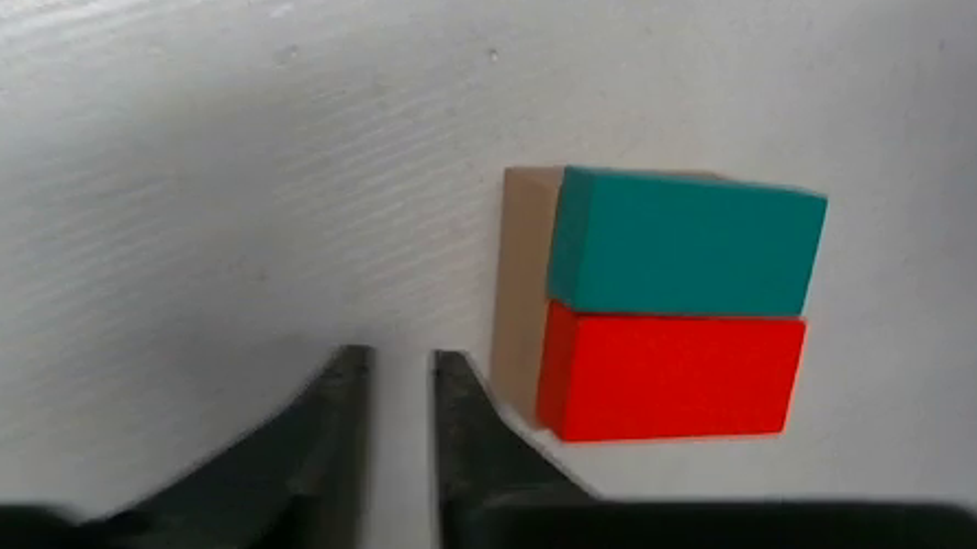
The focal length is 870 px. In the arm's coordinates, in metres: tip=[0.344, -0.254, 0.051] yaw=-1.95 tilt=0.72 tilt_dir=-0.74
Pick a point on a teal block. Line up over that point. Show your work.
Teal block: at (683, 244)
Where the gripper would land: (357, 317)
Error right in the image ≈ 0.052 m
Error up in the image ≈ 0.020 m
Image right, in the arm's axes = (cos(yaw), sin(yaw)) = (cos(-1.95), sin(-1.95)) = (-0.370, -0.929)
Image up, in the arm's axes = (-sin(yaw), cos(yaw)) = (0.929, -0.370)
Move = error right × image right + error up × image up = 0.052 × (-0.370, -0.929) + 0.020 × (0.929, -0.370) = (-0.001, -0.056) m
New position = tip + move = (0.344, -0.254) + (-0.001, -0.056) = (0.343, -0.310) m
Distance to move = √((-0.001)² + (-0.056)²) = 0.056 m
Already lined up (within 0.02 m)? 0.056 ≥ 0.02, so no
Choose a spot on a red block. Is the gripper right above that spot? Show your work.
Red block: at (668, 374)
Where the gripper would land: (357, 317)
Error right in the image ≈ 0.052 m
Error up in the image ≈ -0.005 m
Image right, in the arm's axes = (cos(yaw), sin(yaw)) = (cos(-1.95), sin(-1.95)) = (-0.370, -0.929)
Image up, in the arm's axes = (-sin(yaw), cos(yaw)) = (0.929, -0.370)
Move = error right × image right + error up × image up = 0.052 × (-0.370, -0.929) + (-0.005) × (0.929, -0.370) = (-0.024, -0.046) m
New position = tip + move = (0.344, -0.254) + (-0.024, -0.046) = (0.320, -0.300) m
Distance to move = √((-0.024)² + (-0.046)²) = 0.052 m
Lined up (within 0.02 m)? 0.052 ≥ 0.02, so no
